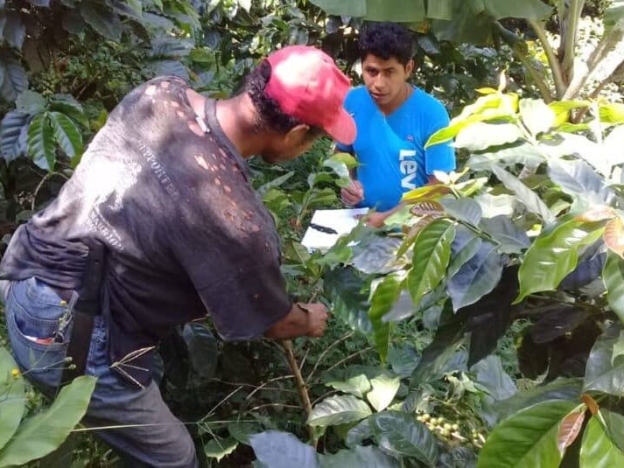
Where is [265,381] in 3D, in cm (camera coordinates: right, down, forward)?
(-15, 49, 215)

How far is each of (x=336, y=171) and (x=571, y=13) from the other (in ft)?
3.97

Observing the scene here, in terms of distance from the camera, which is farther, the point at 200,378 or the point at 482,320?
the point at 200,378

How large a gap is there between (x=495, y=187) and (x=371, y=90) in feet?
4.90

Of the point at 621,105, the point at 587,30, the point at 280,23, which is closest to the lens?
the point at 621,105

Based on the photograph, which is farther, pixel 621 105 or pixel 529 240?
pixel 621 105

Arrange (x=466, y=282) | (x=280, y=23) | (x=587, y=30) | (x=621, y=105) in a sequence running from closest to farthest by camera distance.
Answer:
(x=466, y=282), (x=621, y=105), (x=280, y=23), (x=587, y=30)

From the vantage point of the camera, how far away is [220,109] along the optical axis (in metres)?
1.49

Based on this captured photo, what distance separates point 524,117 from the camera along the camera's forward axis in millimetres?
1063

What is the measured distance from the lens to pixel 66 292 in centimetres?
151

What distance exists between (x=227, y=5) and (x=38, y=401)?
10.4 ft

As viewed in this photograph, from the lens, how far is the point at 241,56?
4491 mm

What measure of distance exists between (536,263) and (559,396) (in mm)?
213

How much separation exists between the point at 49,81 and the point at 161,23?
520mm

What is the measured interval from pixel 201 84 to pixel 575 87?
1.70 meters

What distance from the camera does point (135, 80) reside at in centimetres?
295

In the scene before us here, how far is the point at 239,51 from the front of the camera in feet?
14.7

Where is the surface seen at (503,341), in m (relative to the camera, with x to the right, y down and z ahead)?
(0.98, 0.55, 3.28)

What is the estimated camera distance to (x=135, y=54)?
2838 mm

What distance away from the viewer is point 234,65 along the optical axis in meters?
4.65

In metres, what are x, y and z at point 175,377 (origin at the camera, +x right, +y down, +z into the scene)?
(-0.42, 0.44, 1.98)

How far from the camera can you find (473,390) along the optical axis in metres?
1.84

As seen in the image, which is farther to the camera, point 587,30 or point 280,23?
point 587,30
